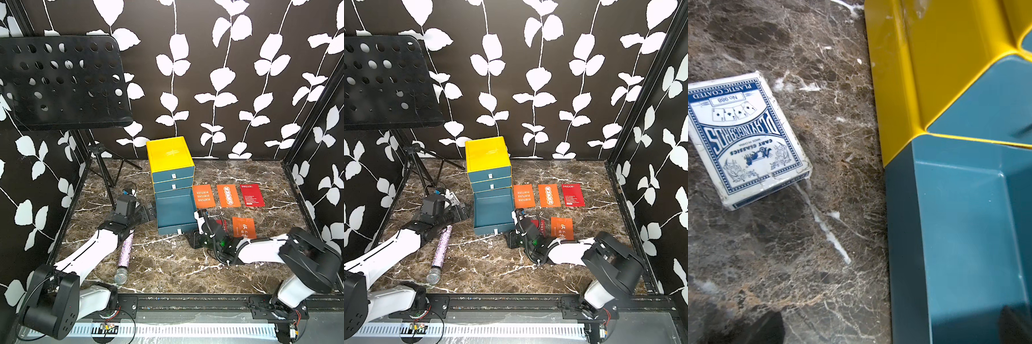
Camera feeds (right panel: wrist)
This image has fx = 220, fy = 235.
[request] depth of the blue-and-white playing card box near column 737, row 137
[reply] 16.9 cm
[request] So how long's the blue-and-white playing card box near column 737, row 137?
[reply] 9.3 cm
